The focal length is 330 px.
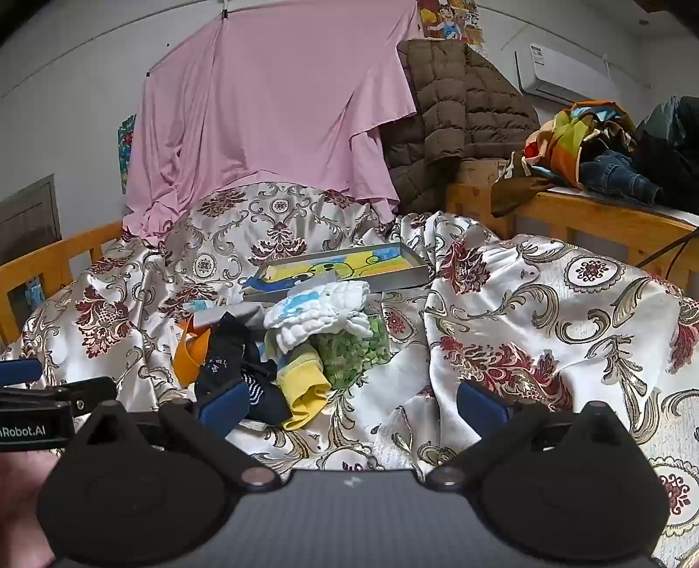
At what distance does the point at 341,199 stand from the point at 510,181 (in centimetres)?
52.3

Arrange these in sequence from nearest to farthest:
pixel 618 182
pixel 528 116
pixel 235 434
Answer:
pixel 235 434, pixel 618 182, pixel 528 116

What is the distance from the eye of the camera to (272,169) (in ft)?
3.875

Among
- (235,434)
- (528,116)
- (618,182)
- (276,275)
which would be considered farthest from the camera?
(528,116)

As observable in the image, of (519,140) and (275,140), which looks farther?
(275,140)

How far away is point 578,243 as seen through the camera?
46.5 centimetres

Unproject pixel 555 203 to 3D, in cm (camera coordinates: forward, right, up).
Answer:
(50.4, 37.9, 18.8)

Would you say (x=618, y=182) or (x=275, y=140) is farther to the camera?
(x=275, y=140)

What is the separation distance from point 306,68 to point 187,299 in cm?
111.6

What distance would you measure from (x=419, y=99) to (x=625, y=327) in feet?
3.027

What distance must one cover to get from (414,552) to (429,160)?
0.970 metres

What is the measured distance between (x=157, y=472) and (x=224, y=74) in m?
1.508

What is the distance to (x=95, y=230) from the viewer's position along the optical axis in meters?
0.750

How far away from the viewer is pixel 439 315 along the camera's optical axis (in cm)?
44.2

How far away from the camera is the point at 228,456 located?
0.198ft

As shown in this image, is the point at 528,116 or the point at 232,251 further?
the point at 528,116

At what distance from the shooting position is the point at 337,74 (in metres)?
1.129

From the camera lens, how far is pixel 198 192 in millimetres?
1176

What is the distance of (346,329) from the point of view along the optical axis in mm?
350

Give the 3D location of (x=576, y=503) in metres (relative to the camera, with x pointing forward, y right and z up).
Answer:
(0.039, 0.039, -0.035)

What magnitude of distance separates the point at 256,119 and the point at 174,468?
4.541 feet

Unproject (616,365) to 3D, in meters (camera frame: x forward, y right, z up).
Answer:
(0.194, 0.211, -0.049)

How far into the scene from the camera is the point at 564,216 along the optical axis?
0.487 metres
